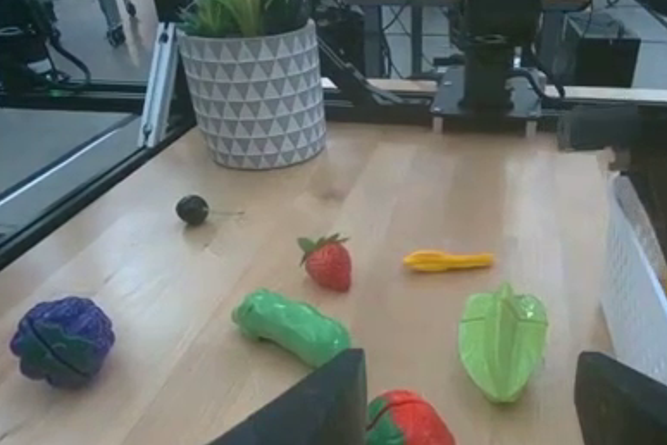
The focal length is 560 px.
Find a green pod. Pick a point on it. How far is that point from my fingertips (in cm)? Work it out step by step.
Where the fingertips would meet: at (468, 393), depth ~ 10.9 cm
Green pod: at (273, 318), depth ~ 33.5 cm
Ahead = object depth - fingertip depth = 33.5 - 10.9 = 22.6 cm
Right of the fingertips ~ -9.5 cm
Down from the fingertips ~ -0.6 cm
Total distance = sqrt(ahead**2 + right**2 + down**2) = sqrt(22.6**2 + (-9.5)**2 + (-0.6)**2) = 24.5 cm
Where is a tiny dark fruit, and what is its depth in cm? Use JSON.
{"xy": [193, 207], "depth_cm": 46.6}
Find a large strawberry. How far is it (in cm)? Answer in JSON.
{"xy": [407, 435], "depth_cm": 24.6}
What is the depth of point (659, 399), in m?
0.09
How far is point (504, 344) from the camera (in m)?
0.30
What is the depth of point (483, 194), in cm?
52.0
